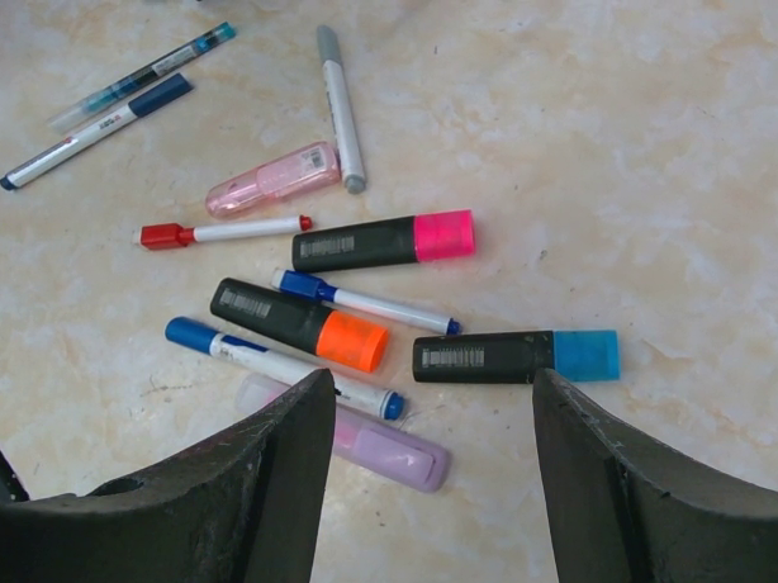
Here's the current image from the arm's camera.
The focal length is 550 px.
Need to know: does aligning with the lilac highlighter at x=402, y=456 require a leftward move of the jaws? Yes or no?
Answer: Yes.
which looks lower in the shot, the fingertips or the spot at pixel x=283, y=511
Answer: The spot at pixel x=283, y=511.
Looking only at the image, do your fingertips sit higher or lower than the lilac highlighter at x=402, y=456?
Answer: Higher.
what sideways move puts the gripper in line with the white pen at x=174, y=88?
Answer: Left: 17.9 centimeters.
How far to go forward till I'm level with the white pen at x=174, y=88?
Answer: 26.6 centimeters.
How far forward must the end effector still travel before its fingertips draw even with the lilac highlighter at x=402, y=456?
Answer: 3.8 centimeters.
